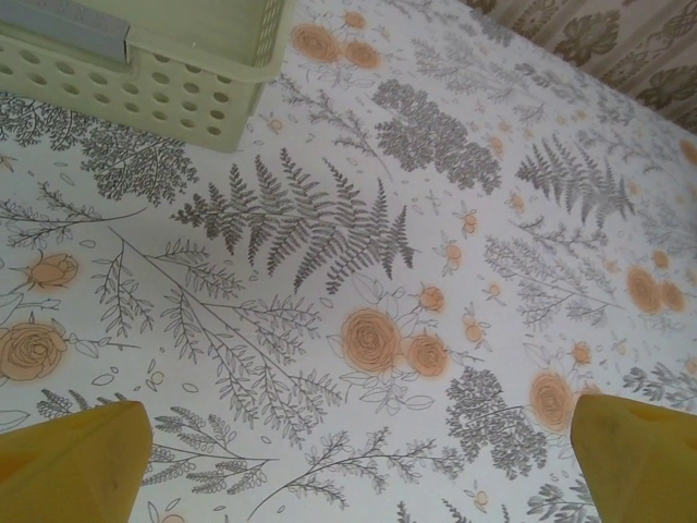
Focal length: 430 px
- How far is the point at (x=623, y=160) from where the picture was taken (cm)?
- 46.1 centimeters
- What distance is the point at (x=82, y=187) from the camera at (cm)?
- 22.8 centimeters
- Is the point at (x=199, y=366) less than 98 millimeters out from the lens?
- No
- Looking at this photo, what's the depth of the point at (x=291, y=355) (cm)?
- 24.1 centimeters
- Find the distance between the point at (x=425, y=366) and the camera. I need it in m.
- 0.272 meters
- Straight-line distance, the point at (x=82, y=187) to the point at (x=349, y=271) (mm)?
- 159 millimeters
